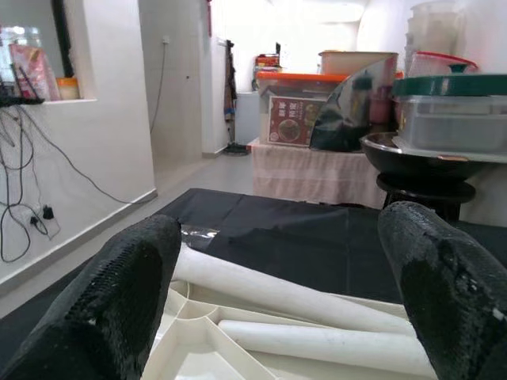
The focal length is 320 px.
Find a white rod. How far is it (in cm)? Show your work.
Location: (289, 342)
Endpoints: (326, 361), (330, 329)
Size in the image = sqrt((330 - 326)**2 + (361 - 329)**2) = 32 px
Physical size ~ 3.1 cm
Depth = focal length * physical size / size in the image = 320 * 3.1 / 32 = 31.0 cm
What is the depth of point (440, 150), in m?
0.826
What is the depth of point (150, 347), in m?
0.079
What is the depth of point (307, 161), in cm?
121.9
